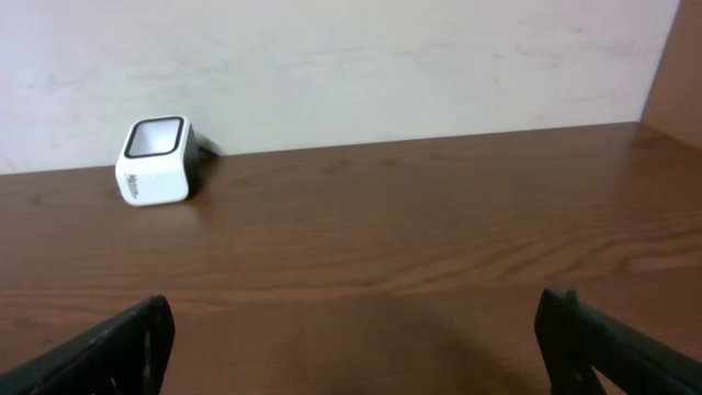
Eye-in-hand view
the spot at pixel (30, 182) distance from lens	56.1 centimeters
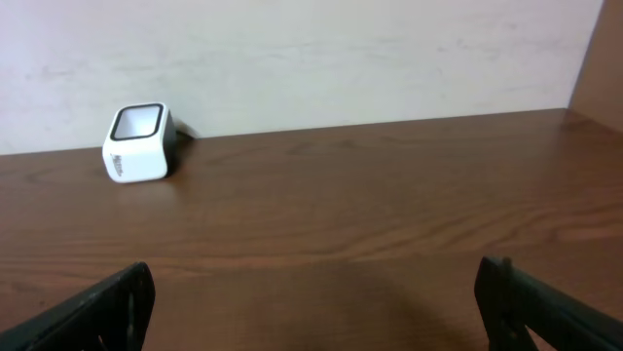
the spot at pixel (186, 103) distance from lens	55.9 centimeters
